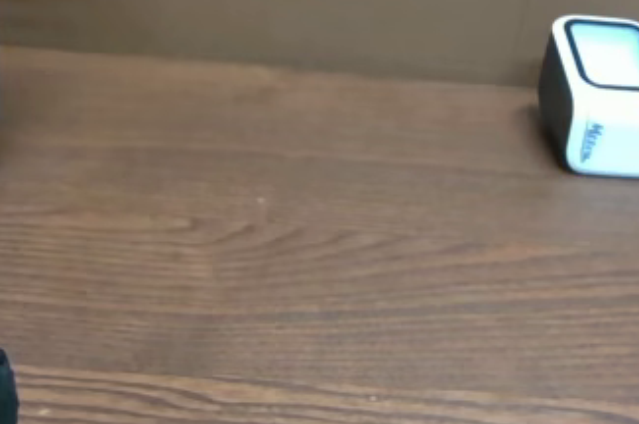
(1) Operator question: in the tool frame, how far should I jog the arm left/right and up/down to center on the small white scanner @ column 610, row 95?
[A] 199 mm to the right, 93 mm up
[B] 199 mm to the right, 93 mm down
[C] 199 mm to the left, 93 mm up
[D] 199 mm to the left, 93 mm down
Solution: B
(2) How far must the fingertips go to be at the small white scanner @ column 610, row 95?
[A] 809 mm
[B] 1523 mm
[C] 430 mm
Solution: C
